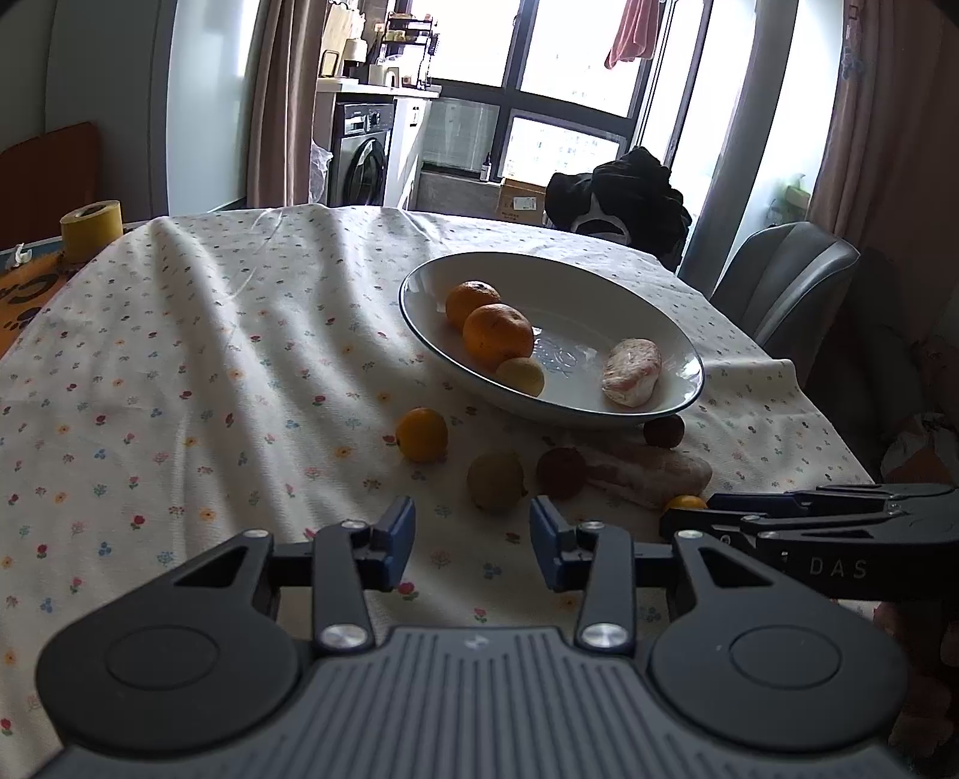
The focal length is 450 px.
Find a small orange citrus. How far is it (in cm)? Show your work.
Pixel: (497, 334)
Opposite edges: (466, 347), (529, 322)
Size in the image = sqrt((529 - 466)^2 + (347 - 322)^2) = 68 px
Actual size ≈ 4.1 cm
Depth = focal length * actual size / size in the image = 450 * 4.1 / 68 = 27.1 cm
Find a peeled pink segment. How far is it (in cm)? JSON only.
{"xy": [634, 364], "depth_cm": 27.8}
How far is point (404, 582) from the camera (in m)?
0.162
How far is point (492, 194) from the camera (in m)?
2.583
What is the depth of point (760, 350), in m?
0.423
